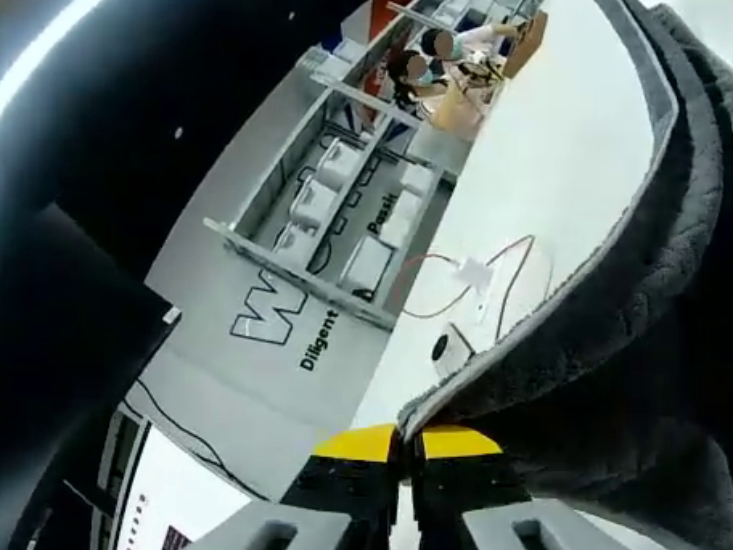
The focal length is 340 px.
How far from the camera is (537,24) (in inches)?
38.65

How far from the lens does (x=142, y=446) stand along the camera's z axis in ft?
0.925

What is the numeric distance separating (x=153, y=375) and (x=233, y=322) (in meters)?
0.825

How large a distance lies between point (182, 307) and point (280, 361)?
0.950 meters

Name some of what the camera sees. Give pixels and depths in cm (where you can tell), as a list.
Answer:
- white table (556, 143): 51.5 cm
- grey towel (716, 307)

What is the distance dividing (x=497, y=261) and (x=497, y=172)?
35.4cm

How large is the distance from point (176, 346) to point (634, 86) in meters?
3.026

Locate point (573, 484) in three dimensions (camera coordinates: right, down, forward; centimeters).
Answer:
(9.0, 9.6, 11.0)

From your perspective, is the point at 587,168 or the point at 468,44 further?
the point at 468,44

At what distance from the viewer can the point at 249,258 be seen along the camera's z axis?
2.723 meters

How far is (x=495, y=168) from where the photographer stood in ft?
2.758

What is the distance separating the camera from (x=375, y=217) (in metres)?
2.988

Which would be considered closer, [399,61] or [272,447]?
[399,61]

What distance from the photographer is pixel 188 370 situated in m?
2.271

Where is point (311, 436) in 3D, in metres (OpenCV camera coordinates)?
(-0.441, 1.218, 2.350)

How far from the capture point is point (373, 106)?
2.474 m

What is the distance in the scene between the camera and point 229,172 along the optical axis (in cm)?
287.2

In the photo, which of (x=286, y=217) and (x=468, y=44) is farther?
(x=286, y=217)
